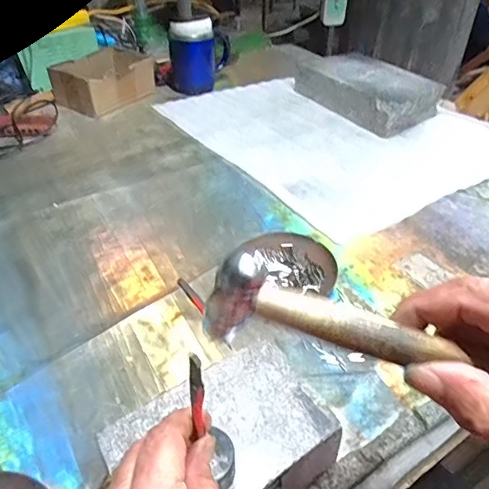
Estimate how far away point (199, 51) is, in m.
0.870
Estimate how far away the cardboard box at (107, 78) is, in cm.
88.6
